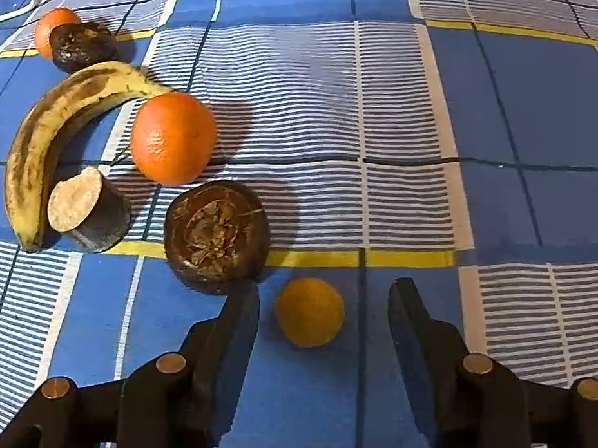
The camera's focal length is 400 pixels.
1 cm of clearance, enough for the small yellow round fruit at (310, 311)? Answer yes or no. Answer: No
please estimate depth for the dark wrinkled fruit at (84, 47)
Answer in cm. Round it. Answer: 20 cm
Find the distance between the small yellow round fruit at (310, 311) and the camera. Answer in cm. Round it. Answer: 13 cm
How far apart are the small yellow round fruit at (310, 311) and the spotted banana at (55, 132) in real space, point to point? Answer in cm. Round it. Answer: 16 cm
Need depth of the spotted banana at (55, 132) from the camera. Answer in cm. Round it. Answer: 18 cm
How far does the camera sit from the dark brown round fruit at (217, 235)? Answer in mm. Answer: 137 mm
